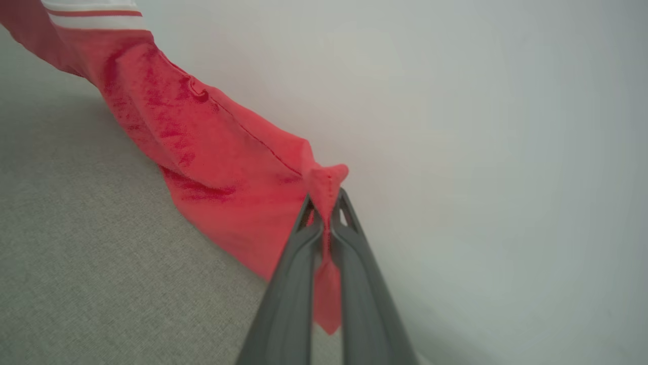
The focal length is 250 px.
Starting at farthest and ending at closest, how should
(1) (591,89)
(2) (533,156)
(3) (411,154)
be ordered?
(3) (411,154) → (2) (533,156) → (1) (591,89)

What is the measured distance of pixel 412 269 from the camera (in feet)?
1.136

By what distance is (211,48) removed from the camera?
0.348 metres

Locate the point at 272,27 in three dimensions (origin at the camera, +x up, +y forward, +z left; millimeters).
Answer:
(176, 287, 57)

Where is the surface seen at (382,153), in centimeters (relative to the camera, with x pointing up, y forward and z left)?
(3.0, 28.9, -7.0)

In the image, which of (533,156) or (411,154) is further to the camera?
(411,154)

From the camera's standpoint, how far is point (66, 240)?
20.0 cm

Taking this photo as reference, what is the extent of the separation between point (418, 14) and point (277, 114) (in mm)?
201

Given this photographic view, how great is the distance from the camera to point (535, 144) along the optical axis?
21.3 cm

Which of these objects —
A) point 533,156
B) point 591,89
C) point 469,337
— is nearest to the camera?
point 591,89

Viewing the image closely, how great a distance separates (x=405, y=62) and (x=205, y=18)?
27.5 cm

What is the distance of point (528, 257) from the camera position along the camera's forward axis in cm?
26.0

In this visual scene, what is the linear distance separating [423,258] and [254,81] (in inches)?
12.94

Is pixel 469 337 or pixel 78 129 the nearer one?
pixel 78 129

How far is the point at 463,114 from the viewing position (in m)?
0.231

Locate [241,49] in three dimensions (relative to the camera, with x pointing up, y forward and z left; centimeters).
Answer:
(16.9, 32.3, 10.5)

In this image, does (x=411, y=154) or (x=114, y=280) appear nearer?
(x=114, y=280)

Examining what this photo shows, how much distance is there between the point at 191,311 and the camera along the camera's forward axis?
203 millimetres

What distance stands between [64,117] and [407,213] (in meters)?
0.435

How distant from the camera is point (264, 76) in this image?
0.324m

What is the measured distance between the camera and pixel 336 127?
30.4cm

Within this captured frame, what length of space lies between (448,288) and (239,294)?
0.271 m

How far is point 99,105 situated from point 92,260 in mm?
240
